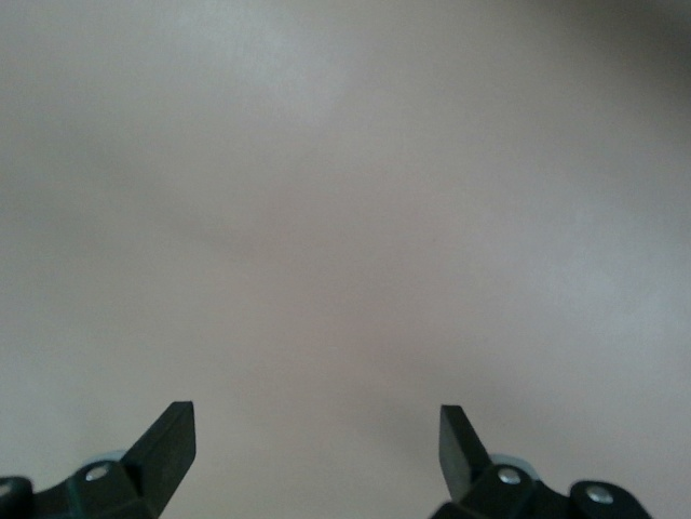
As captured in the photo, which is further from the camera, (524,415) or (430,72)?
(524,415)

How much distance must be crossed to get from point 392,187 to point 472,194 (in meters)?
0.09

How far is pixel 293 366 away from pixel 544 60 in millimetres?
440

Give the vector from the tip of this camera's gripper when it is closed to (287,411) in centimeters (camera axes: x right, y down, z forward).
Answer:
(-6.4, 12.6, 35.2)

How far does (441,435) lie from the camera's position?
0.14 meters

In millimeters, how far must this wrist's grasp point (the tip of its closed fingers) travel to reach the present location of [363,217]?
328

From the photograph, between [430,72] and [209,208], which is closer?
[430,72]

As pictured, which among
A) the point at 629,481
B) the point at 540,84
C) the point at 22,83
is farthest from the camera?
the point at 629,481

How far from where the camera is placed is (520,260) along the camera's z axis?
1.539 feet

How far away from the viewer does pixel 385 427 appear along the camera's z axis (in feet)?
1.68

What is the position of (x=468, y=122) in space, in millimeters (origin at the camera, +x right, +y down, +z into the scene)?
(129, -149, 449)

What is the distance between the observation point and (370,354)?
0.50m

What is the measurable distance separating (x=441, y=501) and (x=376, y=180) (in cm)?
40.6

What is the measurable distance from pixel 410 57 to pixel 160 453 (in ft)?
1.44

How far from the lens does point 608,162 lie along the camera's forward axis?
44.6 centimetres

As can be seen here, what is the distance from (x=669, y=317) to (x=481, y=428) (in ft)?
0.82

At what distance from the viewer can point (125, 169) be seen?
1.576 feet

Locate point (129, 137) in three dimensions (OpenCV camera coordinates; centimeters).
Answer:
(-25.1, -14.1, 47.4)

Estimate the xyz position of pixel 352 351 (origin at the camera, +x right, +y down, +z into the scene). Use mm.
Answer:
(5, 108, 499)

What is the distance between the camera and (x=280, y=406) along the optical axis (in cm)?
51.6

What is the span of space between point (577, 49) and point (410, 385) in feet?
1.34

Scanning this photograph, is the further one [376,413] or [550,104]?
[376,413]

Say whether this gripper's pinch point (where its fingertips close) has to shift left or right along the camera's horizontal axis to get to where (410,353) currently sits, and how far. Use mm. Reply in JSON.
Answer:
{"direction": "right", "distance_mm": 85}

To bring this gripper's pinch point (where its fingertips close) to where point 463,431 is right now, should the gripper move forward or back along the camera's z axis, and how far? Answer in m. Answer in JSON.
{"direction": "back", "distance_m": 0.038}

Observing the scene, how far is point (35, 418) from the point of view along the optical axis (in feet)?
1.77

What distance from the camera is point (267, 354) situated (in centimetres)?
50.6

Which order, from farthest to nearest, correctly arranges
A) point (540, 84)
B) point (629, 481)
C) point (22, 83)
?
point (629, 481), point (22, 83), point (540, 84)
